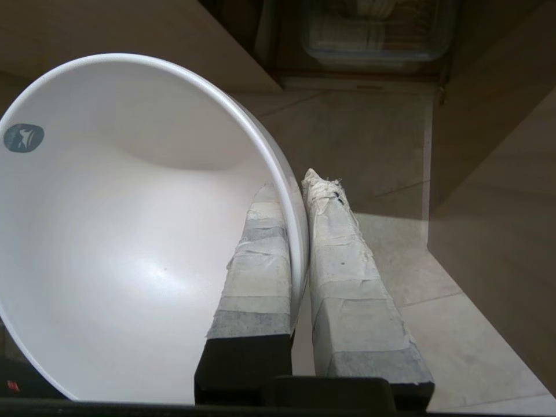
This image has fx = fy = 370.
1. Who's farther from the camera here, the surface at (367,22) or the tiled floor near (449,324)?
The more distant is the tiled floor near (449,324).
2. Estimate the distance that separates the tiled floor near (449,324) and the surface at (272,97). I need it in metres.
Looks like 0.863 metres.
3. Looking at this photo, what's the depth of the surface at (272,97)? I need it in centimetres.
Its depth is about 113.7 centimetres.
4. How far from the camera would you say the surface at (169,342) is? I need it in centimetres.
About 15.9 centimetres.
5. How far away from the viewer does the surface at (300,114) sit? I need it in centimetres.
Approximately 112.8 centimetres.
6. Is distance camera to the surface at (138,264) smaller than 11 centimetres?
Nope
